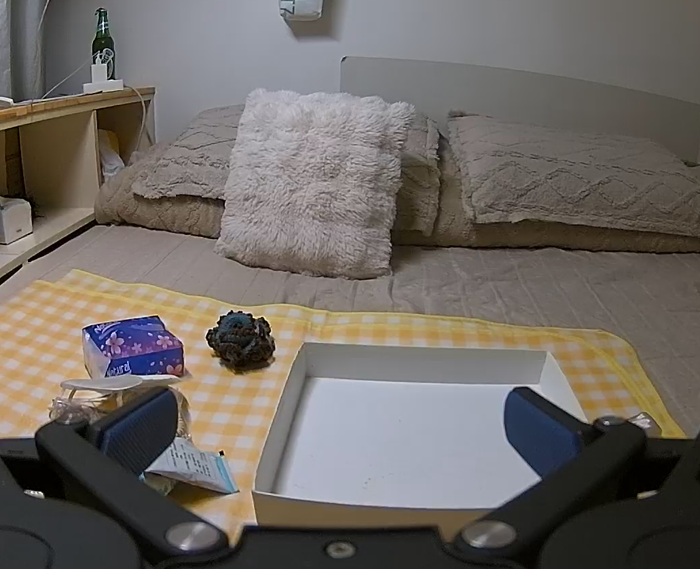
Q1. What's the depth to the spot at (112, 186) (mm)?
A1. 1115 millimeters

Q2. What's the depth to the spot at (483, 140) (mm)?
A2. 1196 millimeters

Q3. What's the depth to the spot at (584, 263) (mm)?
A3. 1039 millimeters

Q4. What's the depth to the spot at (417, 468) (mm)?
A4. 492 millimeters

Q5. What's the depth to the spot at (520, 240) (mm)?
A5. 1111 millimeters

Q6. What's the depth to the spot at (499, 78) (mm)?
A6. 1327 millimeters

